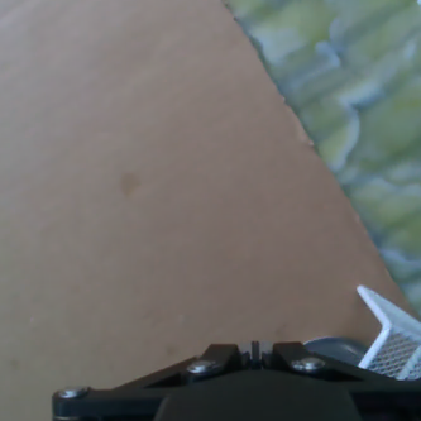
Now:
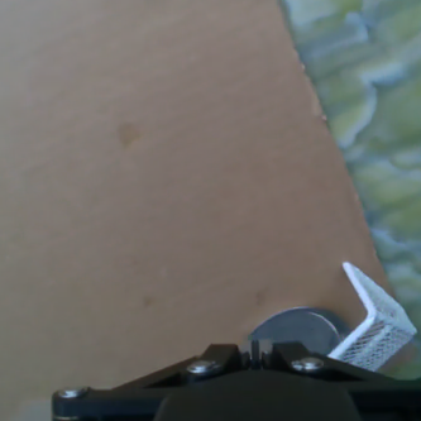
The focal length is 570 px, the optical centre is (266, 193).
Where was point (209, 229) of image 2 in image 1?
[217, 267]
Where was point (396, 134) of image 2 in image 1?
[385, 151]
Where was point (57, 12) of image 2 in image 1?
[51, 79]
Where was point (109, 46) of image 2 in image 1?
[100, 103]
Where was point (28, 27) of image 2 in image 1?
[27, 96]
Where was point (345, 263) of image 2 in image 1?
[359, 287]
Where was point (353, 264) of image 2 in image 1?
[367, 287]
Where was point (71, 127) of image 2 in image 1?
[74, 182]
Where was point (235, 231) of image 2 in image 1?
[243, 267]
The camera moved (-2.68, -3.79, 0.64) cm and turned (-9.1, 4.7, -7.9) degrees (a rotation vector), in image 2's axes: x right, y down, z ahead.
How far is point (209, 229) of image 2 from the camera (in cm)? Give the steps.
Same point in image 1: (217, 267)
Lens distortion: small
With the camera's turn undone = (217, 267) rotated by (9.1, -4.7, 7.9) degrees = (166, 166)
Parallax in y = 166 - 229 = -63 px
Pixels from centre = 166 - 193 = -27 px
Depth = (focal length * move down - pixels from centre * move ahead) / parallax = (570 * (-3.79) - (-27) * 0.64) / (-63) = (-2160.3 - (-17.28)) / (-63) = -2143.02 / (-63) = 34.0 cm
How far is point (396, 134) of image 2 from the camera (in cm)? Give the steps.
Same point in image 1: (385, 151)
Lens distortion: small
With the camera's turn undone = (385, 151) rotated by (9.1, -4.7, 7.9) degrees = (350, 74)
Parallax in y = 74 - 134 = -60 px
Pixels from centre = 74 - 193 = -119 px
Depth = (focal length * move down - pixels from centre * move ahead) / parallax = (570 * (-3.79) - (-119) * 0.64) / (-60) = (-2160.3 - (-76.16)) / (-60) = -2084.14 / (-60) = 34.7 cm
